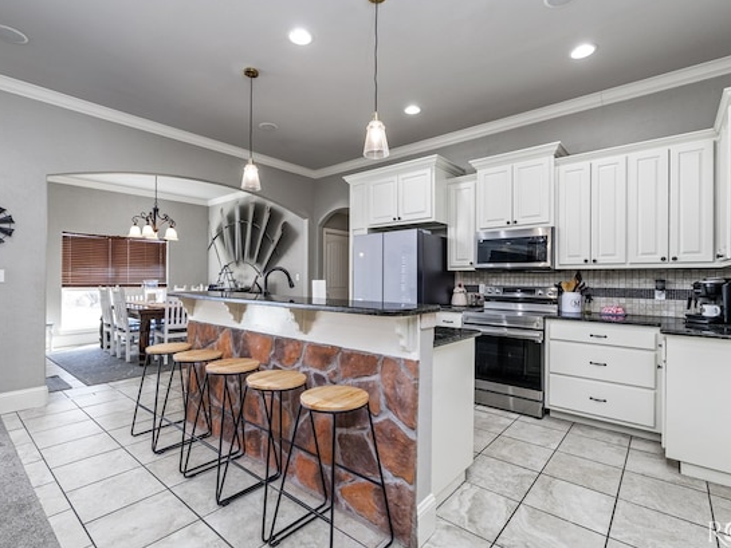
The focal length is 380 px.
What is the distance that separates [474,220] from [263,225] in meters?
4.05

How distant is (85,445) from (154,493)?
1023 mm

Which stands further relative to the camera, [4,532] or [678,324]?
[678,324]

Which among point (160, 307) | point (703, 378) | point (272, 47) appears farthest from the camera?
point (160, 307)

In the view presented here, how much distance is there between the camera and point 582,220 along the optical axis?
10.9 feet

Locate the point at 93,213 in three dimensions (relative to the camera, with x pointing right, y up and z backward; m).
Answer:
(-4.82, 1.06, -6.73)

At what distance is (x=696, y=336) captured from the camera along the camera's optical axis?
2259 millimetres

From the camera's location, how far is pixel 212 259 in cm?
841

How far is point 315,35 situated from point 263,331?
2.10 meters

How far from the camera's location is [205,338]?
10.2 feet

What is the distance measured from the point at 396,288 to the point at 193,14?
279 centimetres

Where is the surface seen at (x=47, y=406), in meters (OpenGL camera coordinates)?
(-2.94, -1.23, -3.50)

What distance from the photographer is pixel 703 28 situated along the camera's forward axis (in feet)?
8.39

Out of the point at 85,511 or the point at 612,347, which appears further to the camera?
the point at 612,347

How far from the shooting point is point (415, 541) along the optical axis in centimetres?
168

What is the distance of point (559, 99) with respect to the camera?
11.8 ft

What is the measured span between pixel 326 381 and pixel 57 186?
6.75 meters

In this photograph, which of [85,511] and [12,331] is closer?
[85,511]

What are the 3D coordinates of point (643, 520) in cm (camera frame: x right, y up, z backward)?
(140, -125, -189)

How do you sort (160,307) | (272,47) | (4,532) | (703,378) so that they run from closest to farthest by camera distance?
(4,532), (703,378), (272,47), (160,307)

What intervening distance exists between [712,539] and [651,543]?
310 mm

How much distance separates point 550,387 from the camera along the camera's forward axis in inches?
125

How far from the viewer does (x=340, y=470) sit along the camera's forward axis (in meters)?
1.99
